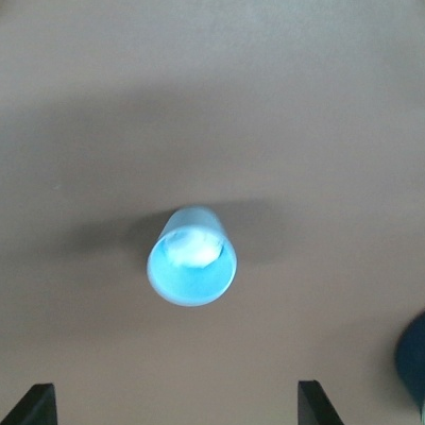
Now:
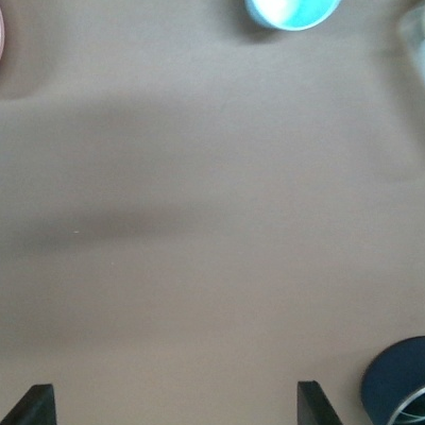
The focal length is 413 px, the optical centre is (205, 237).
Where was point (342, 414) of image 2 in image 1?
[374, 385]
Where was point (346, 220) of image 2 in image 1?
[372, 158]
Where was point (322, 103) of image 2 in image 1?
[336, 10]
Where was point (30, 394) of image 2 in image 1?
on the gripper
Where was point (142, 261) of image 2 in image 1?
[134, 218]
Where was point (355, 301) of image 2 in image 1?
[385, 255]
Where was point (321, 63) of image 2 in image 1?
out of view
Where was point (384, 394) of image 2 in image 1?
[422, 362]
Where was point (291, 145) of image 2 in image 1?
[299, 66]
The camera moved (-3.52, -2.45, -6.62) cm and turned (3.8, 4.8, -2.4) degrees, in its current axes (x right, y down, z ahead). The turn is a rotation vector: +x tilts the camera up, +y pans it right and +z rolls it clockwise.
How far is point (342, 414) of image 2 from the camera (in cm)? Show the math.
Match in image 1: (374, 385)
Lens distortion: small
With the camera's turn undone = (374, 385) rotated by (-3.8, -4.8, 2.4) degrees = (332, 418)
Disparity in x = 332 - 342 = -10 px
Pixels from centre = 332 - 205 = 127 px
Depth = (focal length · move right - pixels from centre · move ahead) / disparity = (413 · (-3.52) - 127 · (-6.62)) / (-10) = (-1453.76 - (-840.74)) / (-10) = -613.02 / (-10) = 61.3 cm
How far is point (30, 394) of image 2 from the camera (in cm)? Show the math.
Match in image 1: it moves with the camera, so can't triangulate
Depth by eye ≈ 13.8 cm
